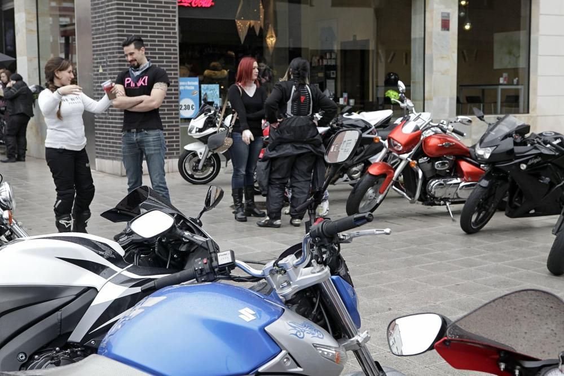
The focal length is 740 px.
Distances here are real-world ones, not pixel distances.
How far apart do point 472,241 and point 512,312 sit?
582cm

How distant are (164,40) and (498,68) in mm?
7882

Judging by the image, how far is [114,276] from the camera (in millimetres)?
2881

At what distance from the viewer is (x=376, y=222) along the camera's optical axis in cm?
861

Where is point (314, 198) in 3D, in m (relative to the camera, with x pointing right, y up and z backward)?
(0.12, -0.04, -2.71)

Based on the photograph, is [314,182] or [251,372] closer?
[251,372]

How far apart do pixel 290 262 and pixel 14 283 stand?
1.20 m

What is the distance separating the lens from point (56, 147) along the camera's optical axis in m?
6.67

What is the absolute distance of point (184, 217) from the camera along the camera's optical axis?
3.06m

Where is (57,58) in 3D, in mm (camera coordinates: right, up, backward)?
(-2067, 1196, -6809)

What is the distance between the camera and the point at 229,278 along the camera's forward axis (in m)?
2.39

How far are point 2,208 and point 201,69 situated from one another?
9.47 meters

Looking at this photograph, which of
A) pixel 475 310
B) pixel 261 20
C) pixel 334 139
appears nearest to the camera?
pixel 475 310

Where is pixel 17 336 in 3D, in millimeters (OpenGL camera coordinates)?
(-1013, -569, -2832)

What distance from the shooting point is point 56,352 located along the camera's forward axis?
284cm

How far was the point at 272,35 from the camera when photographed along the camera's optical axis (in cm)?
1471

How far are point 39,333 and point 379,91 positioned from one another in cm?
1328

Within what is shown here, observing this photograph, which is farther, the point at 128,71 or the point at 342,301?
the point at 128,71

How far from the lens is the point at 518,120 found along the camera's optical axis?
7.63m

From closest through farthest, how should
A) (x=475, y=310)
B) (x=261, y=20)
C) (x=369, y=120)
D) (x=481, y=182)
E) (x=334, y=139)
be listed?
(x=475, y=310), (x=334, y=139), (x=481, y=182), (x=369, y=120), (x=261, y=20)

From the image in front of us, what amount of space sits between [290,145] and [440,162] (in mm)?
1848

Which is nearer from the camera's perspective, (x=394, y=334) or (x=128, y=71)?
(x=394, y=334)

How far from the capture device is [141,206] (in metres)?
3.21
